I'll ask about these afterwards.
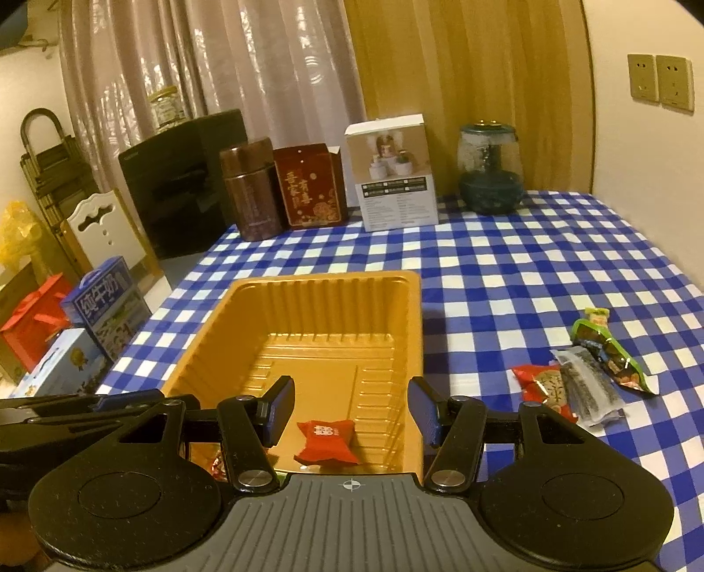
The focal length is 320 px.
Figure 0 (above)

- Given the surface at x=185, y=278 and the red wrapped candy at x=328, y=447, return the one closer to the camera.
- The red wrapped candy at x=328, y=447 is closer to the camera.
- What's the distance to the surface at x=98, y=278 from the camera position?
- 703 mm or so.
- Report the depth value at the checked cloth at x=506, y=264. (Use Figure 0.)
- The depth is 424 mm.
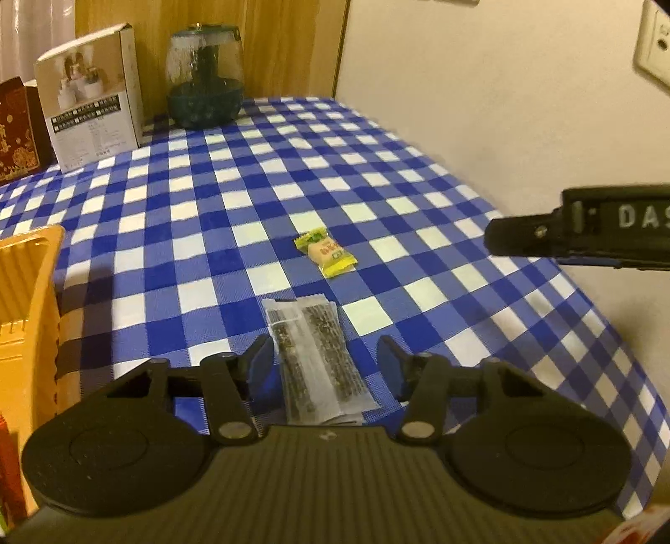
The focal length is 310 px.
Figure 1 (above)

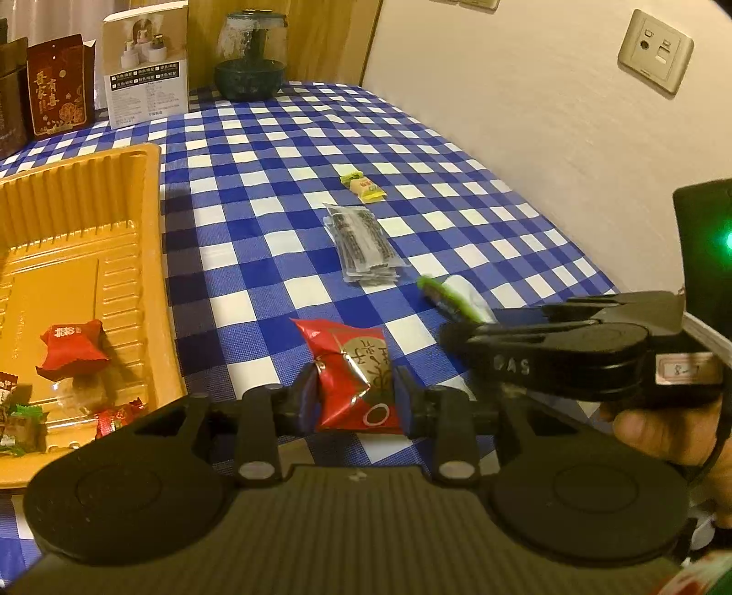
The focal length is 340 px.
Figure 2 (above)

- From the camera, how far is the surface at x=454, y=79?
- Somewhere near 483 mm.
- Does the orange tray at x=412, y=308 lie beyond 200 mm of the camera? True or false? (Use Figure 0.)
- True.
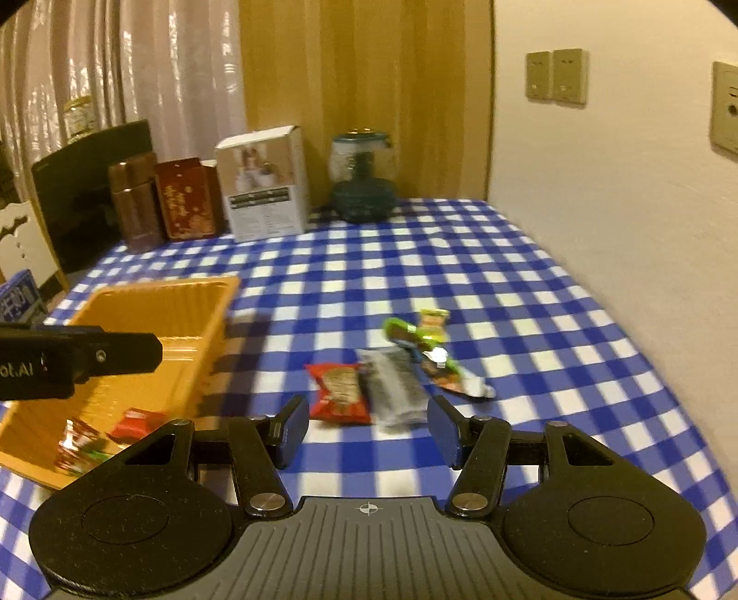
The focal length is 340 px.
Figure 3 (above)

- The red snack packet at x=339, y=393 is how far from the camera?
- 269 mm.
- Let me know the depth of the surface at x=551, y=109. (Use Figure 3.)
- Depth: 415 mm.
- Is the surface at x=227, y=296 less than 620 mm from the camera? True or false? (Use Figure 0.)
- True.
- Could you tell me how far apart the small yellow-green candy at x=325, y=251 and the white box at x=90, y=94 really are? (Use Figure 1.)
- About 377 mm.
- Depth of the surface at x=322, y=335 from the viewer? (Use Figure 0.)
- That's 376 mm.
